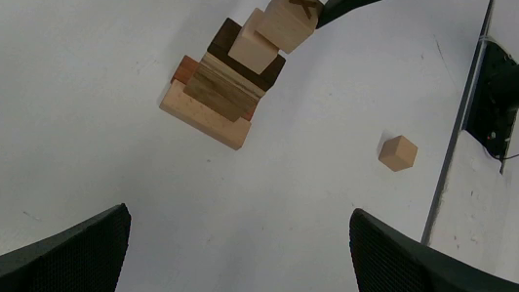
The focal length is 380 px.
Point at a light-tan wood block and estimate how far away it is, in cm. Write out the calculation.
Position in the image: (289, 20)
Edges: (271, 2), (310, 34)
Apparent span = √((310 − 271)² + (34 − 2)²) = 50 px
True span ≈ 3.3 cm
Depth = focal length × true span / apparent span = 380 × 3.3 / 50 = 25.1 cm
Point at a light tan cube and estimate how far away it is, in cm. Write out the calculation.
Position in the image: (397, 154)
Edges: (384, 143), (412, 164)
Apparent span = √((412 − 384)² + (164 − 143)²) = 35 px
True span ≈ 4.3 cm
Depth = focal length × true span / apparent span = 380 × 4.3 / 35 = 46.7 cm
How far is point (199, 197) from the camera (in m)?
0.370
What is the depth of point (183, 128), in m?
0.380
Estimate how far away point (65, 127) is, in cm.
33.4
